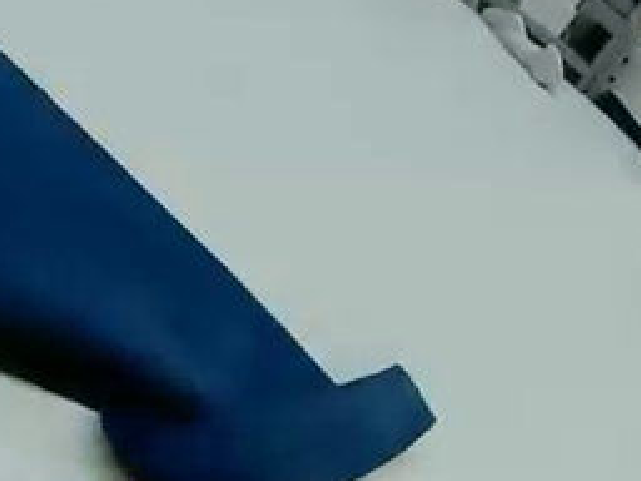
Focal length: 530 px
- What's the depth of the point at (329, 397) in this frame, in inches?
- 5.9 inches
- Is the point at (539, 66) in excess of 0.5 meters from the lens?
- yep
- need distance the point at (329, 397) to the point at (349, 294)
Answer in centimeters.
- 5.6 centimeters
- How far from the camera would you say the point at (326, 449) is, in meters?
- 0.140 meters
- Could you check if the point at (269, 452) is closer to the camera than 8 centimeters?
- nope
